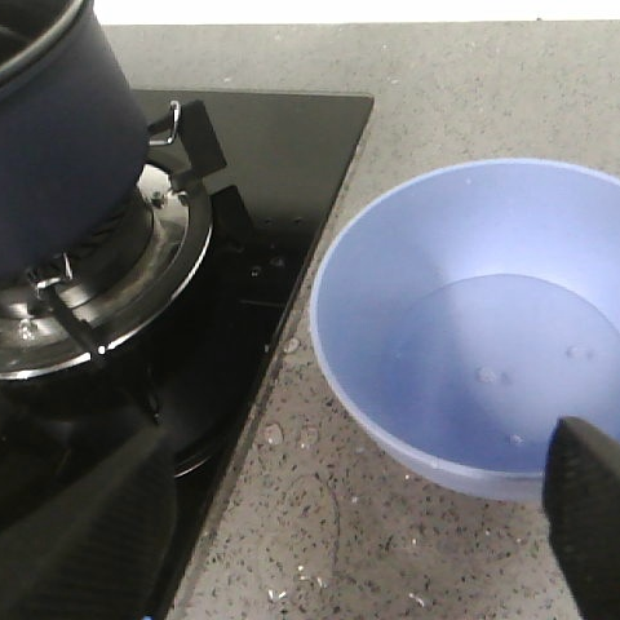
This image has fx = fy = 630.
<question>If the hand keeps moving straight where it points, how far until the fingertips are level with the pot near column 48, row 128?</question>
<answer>Around 0.171 m forward.</answer>
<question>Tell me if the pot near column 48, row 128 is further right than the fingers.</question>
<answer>Nope</answer>
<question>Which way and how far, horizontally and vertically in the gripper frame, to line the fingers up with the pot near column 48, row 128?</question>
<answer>You'd move 0.127 m left and 0.044 m up.</answer>
